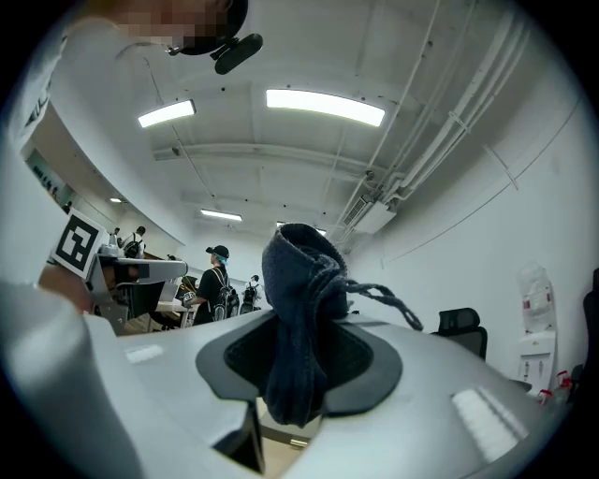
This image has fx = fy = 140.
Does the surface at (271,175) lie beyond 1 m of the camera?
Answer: yes
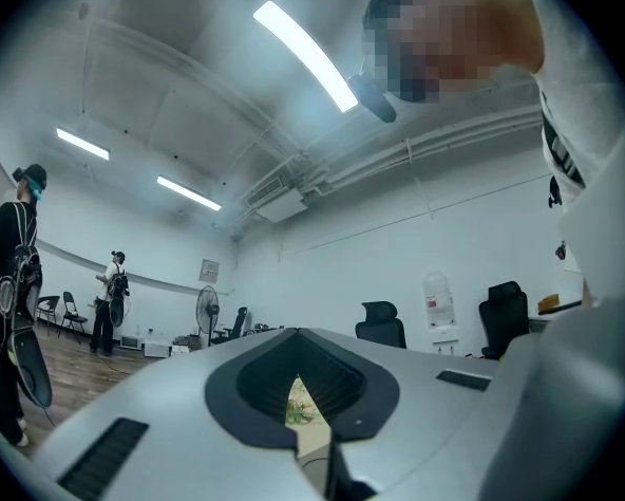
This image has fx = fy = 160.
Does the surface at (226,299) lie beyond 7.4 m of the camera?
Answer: no
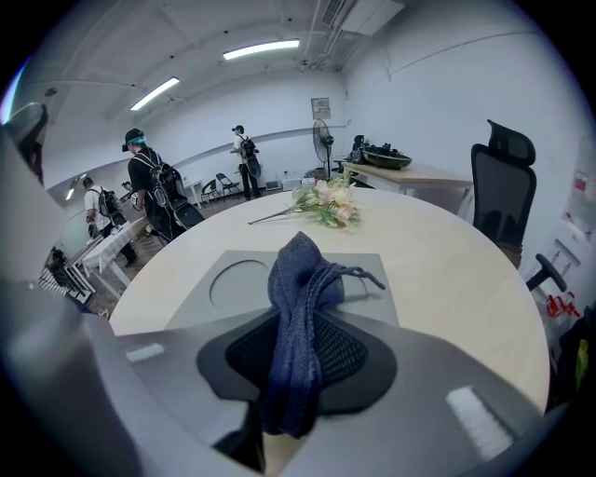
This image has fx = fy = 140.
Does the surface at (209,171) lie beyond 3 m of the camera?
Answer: yes
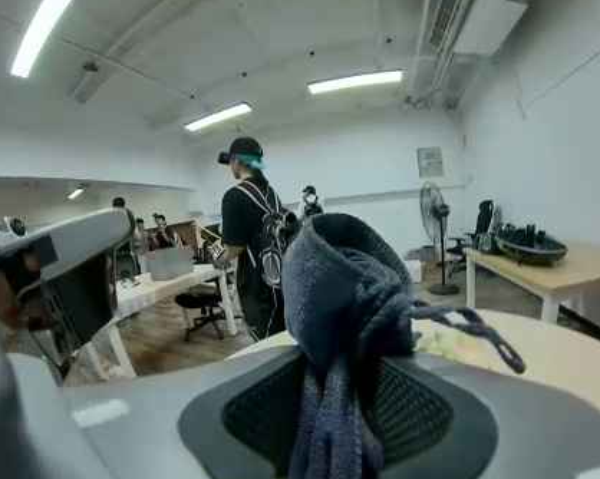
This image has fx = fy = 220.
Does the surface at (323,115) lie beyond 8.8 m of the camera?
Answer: no
